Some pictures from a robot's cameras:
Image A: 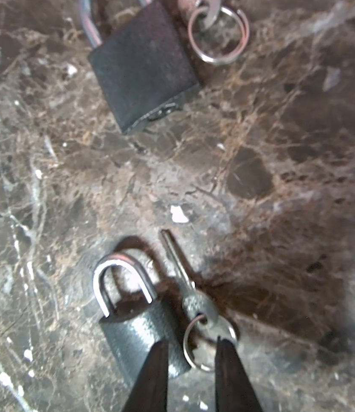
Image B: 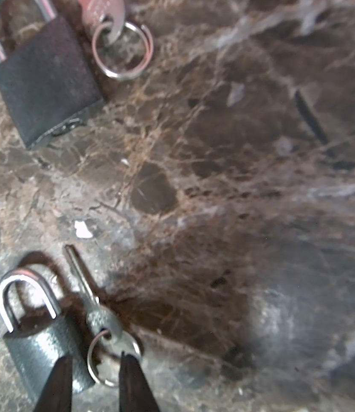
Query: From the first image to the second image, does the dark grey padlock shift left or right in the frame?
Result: left
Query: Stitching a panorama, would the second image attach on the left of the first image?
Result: no
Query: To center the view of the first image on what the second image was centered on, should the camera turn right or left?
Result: right
